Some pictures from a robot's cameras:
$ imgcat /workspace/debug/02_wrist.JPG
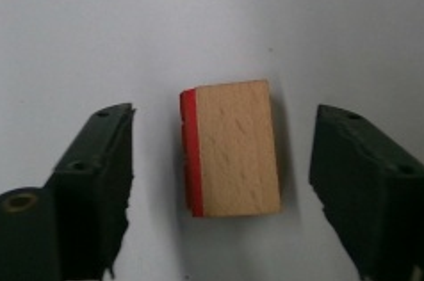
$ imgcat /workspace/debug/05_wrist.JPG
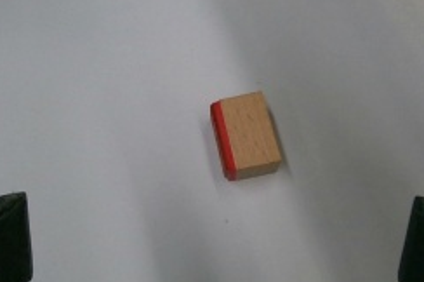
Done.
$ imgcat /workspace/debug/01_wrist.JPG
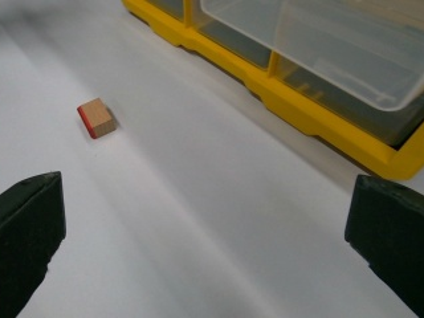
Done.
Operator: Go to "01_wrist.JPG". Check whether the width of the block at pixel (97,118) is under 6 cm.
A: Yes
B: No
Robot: A: Yes
